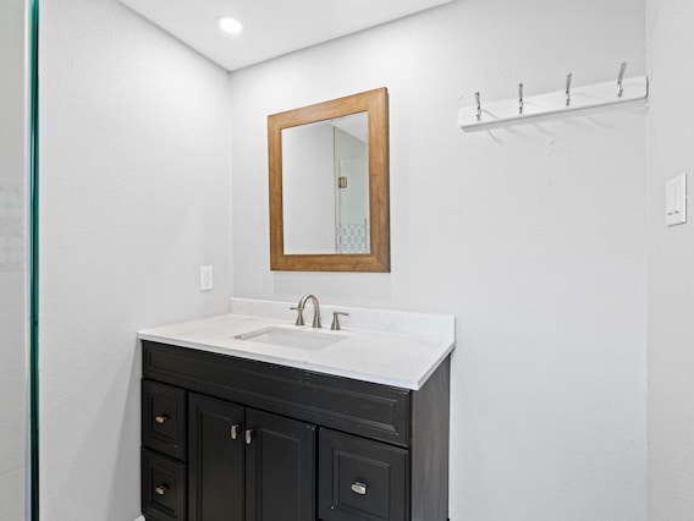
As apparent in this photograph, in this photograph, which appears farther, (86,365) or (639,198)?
(86,365)

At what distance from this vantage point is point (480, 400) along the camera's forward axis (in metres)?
1.47

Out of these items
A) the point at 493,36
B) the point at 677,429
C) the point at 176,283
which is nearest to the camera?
the point at 677,429

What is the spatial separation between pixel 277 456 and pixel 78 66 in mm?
1698

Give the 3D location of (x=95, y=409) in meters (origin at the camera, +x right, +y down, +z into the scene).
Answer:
(-1.04, 0.62, 1.50)

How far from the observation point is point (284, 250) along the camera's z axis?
1951mm

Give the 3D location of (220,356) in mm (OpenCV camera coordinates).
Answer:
(-507, 385, 1438)

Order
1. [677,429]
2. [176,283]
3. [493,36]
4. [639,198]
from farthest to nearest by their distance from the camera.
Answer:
1. [176,283]
2. [493,36]
3. [639,198]
4. [677,429]

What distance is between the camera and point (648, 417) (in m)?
1.20

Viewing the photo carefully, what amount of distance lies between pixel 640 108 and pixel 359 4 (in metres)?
1.17

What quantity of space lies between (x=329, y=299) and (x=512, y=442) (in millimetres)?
1010

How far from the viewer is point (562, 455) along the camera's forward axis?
1.33 meters

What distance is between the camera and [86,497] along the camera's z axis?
4.79 ft

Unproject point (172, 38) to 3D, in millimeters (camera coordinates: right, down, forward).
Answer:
(-870, -1109, 1796)

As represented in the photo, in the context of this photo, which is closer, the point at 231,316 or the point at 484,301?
the point at 484,301

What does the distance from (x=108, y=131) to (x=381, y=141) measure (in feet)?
3.90

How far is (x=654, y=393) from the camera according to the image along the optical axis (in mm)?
1129

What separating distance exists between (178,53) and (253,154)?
23.5 inches

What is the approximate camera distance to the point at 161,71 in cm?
175

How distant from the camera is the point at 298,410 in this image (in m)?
1.27

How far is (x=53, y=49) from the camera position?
4.45 feet

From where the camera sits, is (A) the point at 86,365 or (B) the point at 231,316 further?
(B) the point at 231,316

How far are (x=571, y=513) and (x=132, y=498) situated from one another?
6.02 feet
